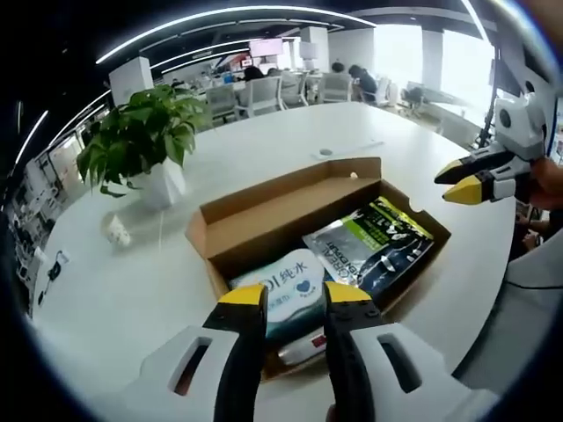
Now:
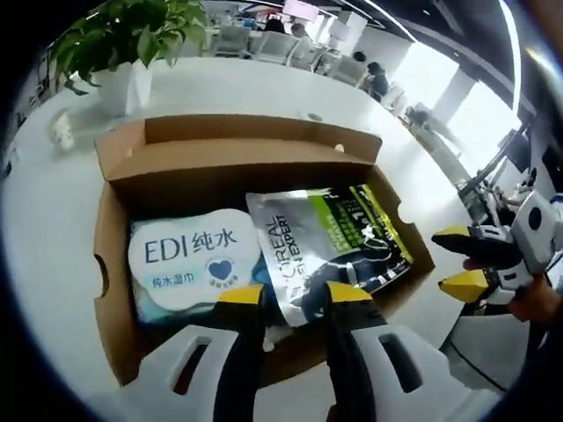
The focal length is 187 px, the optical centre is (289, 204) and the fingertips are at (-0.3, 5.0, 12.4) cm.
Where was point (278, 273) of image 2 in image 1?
[338, 276]
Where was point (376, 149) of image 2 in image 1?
[379, 166]
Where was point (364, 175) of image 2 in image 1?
[377, 189]
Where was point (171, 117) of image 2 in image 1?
[220, 199]
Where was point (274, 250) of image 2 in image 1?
[331, 264]
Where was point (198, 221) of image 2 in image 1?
[279, 264]
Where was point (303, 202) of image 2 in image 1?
[341, 228]
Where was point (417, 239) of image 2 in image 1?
[430, 219]
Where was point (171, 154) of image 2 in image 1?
[236, 227]
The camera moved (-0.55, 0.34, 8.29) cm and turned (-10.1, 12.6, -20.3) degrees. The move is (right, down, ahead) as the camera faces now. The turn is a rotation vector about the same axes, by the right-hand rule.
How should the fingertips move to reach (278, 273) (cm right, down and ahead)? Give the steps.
In image 1: (338, 276)
Lens distortion: too large to triangulate
Estimated depth ~ 12.8 cm
Right of the camera ~ -0.8 cm
Down from the camera ~ 4.9 cm
From the fingertips = (right, down, depth) - fingertips = (-0.8, 4.9, 12.8) - (-0.3, 5.0, 12.4) = (-0.5, -0.1, 0.4) cm
Between the fingers? yes
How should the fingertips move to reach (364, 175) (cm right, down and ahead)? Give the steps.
In image 1: (377, 189)
Lens distortion: too large to triangulate
Estimated depth ~ 23.0 cm
Right of the camera ~ 9.9 cm
Down from the camera ~ -3.9 cm
From the fingertips = (right, down, depth) - fingertips = (9.9, -3.9, 23.0) - (-0.3, 5.0, 12.4) = (10.2, -8.9, 10.6) cm
Between the fingers? no
